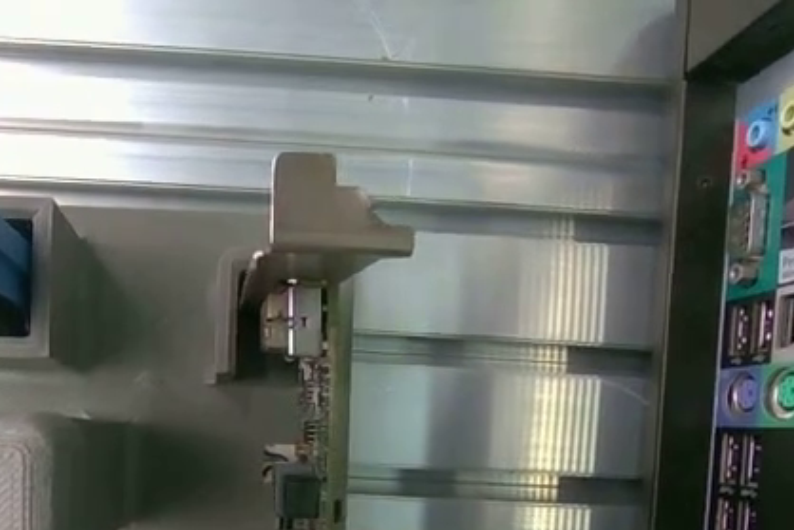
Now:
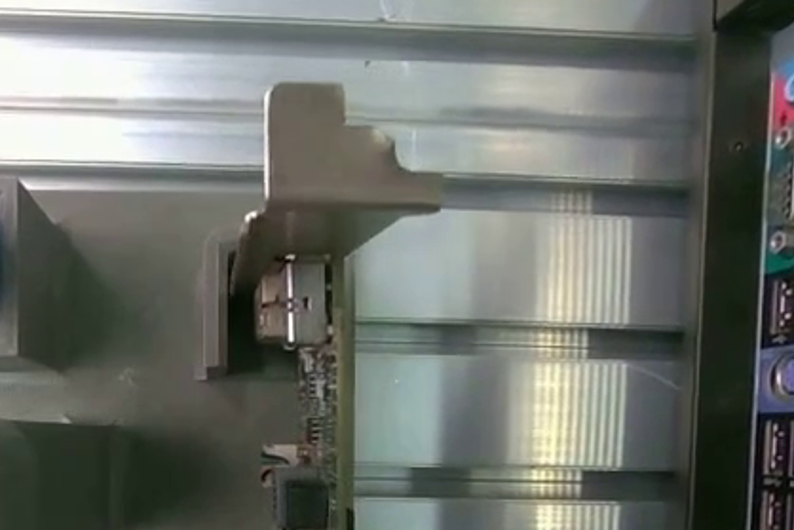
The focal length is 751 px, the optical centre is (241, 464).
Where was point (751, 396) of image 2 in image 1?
[711, 411]
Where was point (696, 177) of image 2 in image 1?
[667, 210]
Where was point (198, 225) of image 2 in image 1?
[211, 241]
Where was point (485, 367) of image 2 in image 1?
[471, 378]
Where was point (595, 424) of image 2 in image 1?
[570, 433]
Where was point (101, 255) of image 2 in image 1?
[122, 267]
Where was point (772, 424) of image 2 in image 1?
[728, 437]
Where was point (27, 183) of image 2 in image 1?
[58, 200]
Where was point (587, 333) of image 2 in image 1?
[566, 349]
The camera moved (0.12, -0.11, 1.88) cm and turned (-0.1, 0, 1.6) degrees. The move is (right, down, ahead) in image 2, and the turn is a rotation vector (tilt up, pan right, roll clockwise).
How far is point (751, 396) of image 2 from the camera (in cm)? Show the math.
Same point in image 1: (711, 411)
Lens distortion: small
With the camera's turn undone = (711, 411) rotated by (0.1, 0, -1.6) degrees = (709, 397)
Parallax in x = 709 - 751 = -42 px
Pixels from centre = 709 - 241 = 468 px
Depth = (focal length * move right - pixels from centre * move ahead) / parallax = (751 * 0.12 - 468 * 1.88) / (-42) = (90.12 - 879.84) / (-42) = -789.72 / (-42) = 18.8 cm
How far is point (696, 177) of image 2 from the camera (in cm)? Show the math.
Same point in image 1: (667, 210)
Lens distortion: small
With the camera's turn undone = (667, 210) rotated by (0.1, 0, -1.6) degrees = (660, 197)
Parallax in x = 660 - 696 = -36 px
Pixels from centre = 660 - 241 = 419 px
Depth = (focal length * move right - pixels from centre * move ahead) / parallax = (751 * 0.12 - 419 * 1.88) / (-36) = (90.12 - 787.72) / (-36) = -697.6 / (-36) = 19.4 cm
